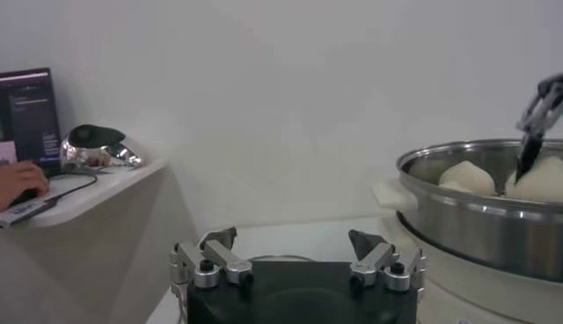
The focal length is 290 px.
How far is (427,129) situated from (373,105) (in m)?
0.144

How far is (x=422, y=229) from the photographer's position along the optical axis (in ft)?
1.115

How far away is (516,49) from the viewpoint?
0.631 m

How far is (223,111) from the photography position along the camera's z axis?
711 millimetres

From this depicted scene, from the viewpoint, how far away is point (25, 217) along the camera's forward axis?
406 mm

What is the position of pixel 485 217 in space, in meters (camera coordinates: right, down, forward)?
(0.190, 0.051, 0.268)

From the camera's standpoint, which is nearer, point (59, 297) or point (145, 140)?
point (145, 140)

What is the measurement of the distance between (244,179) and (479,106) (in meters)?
0.588

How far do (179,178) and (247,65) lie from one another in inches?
13.34

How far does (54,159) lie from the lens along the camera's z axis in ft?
2.324

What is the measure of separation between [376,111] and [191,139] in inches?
18.13

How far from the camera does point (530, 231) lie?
247 mm

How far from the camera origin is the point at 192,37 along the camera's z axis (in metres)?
0.674

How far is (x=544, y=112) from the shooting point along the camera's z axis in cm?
28.9

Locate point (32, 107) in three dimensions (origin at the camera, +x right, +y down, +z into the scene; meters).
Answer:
(-0.609, -0.134, 0.698)

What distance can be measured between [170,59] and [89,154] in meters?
0.290

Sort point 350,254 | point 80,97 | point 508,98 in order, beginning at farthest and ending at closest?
point 80,97, point 508,98, point 350,254

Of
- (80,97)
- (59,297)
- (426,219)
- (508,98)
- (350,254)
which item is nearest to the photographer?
(426,219)

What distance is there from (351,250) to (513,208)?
0.390 m

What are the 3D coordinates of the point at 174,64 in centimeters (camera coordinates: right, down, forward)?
(-26.0, -23.6, 69.2)

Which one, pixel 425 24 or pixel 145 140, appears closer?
pixel 425 24

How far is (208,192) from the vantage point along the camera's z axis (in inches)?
30.23

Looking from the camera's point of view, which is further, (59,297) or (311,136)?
(59,297)
